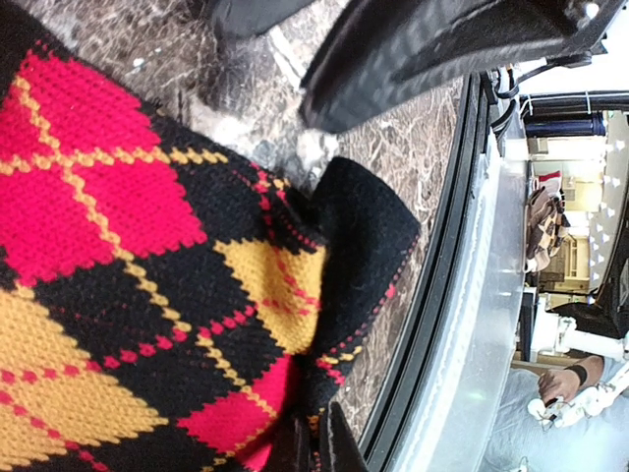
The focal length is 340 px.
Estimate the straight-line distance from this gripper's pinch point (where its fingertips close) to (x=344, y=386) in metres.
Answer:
0.03

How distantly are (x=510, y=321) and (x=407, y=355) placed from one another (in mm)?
394

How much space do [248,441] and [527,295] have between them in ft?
2.26

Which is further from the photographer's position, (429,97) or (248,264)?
(429,97)

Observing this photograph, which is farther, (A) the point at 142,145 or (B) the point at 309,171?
(B) the point at 309,171

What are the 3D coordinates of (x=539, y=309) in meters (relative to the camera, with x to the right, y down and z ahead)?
(0.634, 0.195, 0.755)

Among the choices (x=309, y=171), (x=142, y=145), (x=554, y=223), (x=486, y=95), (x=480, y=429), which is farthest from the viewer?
(x=554, y=223)

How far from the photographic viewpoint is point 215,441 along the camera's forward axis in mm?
65

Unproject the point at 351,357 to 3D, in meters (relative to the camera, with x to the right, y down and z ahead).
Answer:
(0.012, 0.031, 0.085)

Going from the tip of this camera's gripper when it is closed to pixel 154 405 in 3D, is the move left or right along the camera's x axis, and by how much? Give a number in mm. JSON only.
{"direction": "left", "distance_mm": 31}

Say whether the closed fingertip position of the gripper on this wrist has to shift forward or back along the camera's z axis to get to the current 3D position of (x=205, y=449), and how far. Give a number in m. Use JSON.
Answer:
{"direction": "back", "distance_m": 0.027}

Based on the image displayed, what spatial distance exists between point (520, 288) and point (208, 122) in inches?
24.46

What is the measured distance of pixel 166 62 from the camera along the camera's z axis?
0.212ft

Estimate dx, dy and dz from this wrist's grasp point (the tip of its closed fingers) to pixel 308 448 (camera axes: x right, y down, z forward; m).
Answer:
(-0.002, -0.002, -0.021)

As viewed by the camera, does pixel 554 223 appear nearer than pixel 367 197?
No

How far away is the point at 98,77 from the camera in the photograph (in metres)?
0.04

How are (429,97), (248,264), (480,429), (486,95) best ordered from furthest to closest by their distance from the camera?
1. (480,429)
2. (486,95)
3. (429,97)
4. (248,264)

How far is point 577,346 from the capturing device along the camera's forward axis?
2.230 feet

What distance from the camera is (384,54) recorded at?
45mm

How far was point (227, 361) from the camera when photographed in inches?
2.67

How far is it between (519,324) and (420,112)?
2.276 ft

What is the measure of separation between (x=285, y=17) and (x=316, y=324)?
77 millimetres

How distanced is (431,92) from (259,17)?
14.6 cm

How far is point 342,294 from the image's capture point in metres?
0.08

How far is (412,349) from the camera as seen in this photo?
16.6 centimetres

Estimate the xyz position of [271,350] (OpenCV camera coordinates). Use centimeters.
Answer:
(-0.8, 2.7, 7.8)

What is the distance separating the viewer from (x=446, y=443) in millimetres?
235
